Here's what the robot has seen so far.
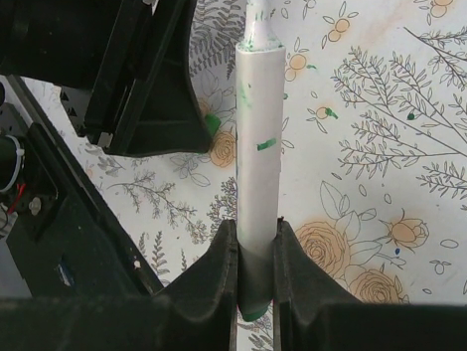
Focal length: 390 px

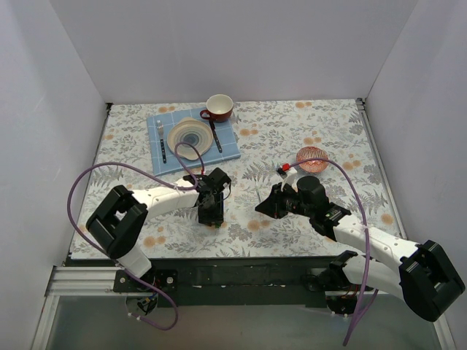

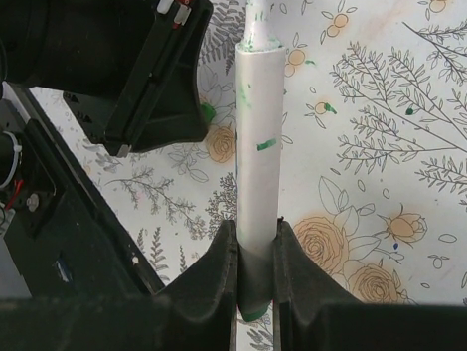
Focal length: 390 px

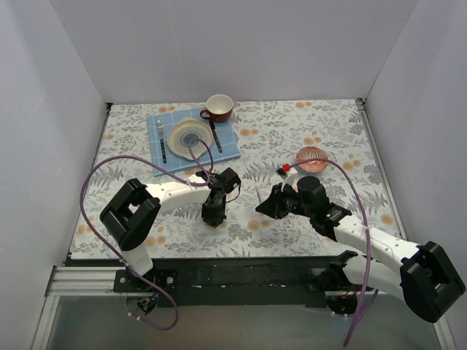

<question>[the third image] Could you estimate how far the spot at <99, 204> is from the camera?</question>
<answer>37.5 centimeters</answer>
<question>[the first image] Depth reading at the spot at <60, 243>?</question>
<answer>40.8 centimeters</answer>
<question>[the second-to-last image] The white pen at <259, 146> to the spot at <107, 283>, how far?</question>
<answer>29.3 centimeters</answer>
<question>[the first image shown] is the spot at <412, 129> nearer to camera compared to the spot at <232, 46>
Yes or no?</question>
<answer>Yes</answer>
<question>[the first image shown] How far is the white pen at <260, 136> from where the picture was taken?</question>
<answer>10.1 centimeters</answer>
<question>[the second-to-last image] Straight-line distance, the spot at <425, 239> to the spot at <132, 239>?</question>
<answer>23.5 centimeters</answer>
